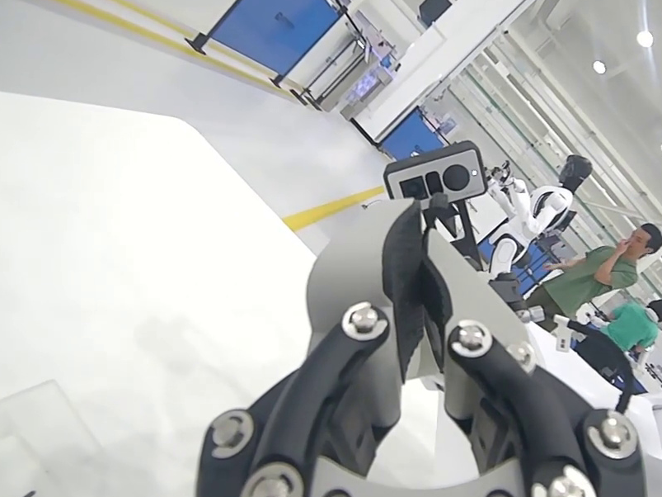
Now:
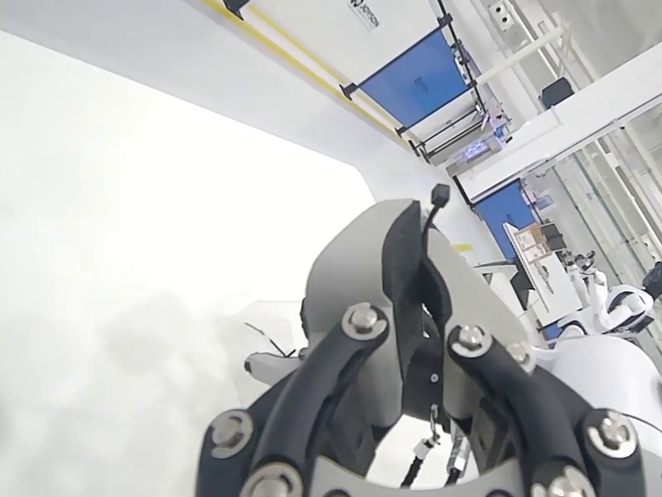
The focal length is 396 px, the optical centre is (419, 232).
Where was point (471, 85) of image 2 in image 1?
[342, 13]
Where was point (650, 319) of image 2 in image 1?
[572, 214]
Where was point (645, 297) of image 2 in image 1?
[564, 193]
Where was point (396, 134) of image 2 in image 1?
[272, 84]
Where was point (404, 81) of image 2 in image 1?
[262, 20]
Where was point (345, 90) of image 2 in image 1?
[193, 43]
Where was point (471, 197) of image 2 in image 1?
[375, 137]
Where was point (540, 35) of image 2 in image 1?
out of view
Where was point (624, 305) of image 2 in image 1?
[547, 206]
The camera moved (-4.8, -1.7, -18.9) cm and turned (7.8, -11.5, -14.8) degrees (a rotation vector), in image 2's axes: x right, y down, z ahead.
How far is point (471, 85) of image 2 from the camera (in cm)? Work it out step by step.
In image 1: (342, 13)
Lens distortion: small
Corrected for the turn = (342, 13) rotated by (-7.8, 11.5, 14.8) degrees = (472, 78)
Shift in y = 78 − 85 = -7 px, too small to triangulate
Depth ≈ 445.9 cm
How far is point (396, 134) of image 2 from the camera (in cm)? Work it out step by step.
In image 1: (272, 84)
Lens distortion: small
Corrected for the turn = (272, 84) rotated by (-7.8, 11.5, 14.8) degrees = (393, 127)
Shift in y = 127 − 134 = -7 px, too small to triangulate
Depth ≈ 458.2 cm
